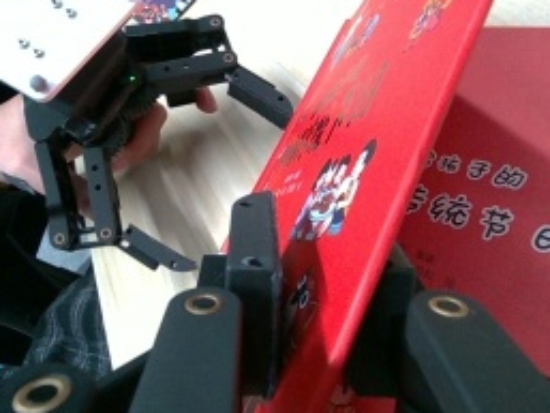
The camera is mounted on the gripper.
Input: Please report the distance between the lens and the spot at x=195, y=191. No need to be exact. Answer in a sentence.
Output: The distance between the lens and the spot at x=195, y=191 is 281 mm.
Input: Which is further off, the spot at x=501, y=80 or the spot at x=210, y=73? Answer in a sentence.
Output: Of the two, the spot at x=501, y=80 and the spot at x=210, y=73, the farther is the spot at x=210, y=73.
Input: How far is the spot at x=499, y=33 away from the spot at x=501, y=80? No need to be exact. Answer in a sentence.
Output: A string stretched from the spot at x=499, y=33 to the spot at x=501, y=80 would measure 25 mm.
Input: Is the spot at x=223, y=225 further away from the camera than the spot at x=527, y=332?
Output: Yes.
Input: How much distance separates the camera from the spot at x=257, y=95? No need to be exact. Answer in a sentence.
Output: The camera sees the spot at x=257, y=95 at a depth of 243 mm.
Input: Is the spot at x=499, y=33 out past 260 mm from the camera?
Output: No.
